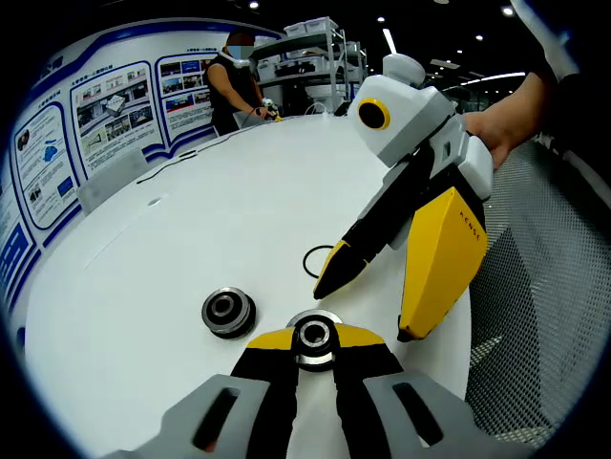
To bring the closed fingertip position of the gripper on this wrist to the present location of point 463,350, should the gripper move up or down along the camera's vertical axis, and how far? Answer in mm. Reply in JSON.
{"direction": "down", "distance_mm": 31}

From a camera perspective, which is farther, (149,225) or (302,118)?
(302,118)

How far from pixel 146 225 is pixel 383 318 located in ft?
1.366

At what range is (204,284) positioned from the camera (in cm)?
18.3

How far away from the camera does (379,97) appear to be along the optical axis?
0.116m

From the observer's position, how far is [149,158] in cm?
152.5

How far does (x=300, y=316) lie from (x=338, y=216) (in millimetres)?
153

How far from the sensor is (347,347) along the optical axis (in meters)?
0.081

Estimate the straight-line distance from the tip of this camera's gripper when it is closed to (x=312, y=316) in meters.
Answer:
0.016

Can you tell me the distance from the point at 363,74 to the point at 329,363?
372.1 centimetres

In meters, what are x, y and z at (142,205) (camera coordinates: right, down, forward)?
(-0.436, -0.076, 0.386)

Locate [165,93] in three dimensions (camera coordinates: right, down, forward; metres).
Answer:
(-1.572, -1.527, 1.345)

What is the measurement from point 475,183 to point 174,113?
2570 millimetres

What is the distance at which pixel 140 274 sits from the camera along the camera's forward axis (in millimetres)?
195

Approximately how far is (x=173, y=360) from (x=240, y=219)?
20.3 centimetres

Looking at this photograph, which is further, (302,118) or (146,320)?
(302,118)

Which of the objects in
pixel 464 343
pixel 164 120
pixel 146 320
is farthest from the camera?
pixel 164 120

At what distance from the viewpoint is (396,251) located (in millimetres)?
198

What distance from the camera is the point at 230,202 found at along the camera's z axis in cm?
31.9

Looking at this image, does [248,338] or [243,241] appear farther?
[243,241]

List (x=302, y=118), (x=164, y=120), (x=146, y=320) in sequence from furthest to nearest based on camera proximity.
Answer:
(x=164, y=120) > (x=302, y=118) > (x=146, y=320)

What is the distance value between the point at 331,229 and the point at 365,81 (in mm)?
163

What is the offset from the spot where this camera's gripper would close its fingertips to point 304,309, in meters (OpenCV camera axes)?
(-0.009, 0.002, 0.042)

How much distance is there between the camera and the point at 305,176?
37.1 centimetres

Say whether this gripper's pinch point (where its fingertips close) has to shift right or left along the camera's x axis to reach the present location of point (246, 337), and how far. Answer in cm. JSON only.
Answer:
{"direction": "left", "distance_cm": 5.4}

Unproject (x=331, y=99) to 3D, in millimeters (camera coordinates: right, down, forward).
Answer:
(250, -1628, 2051)

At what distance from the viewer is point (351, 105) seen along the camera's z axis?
14.0 centimetres
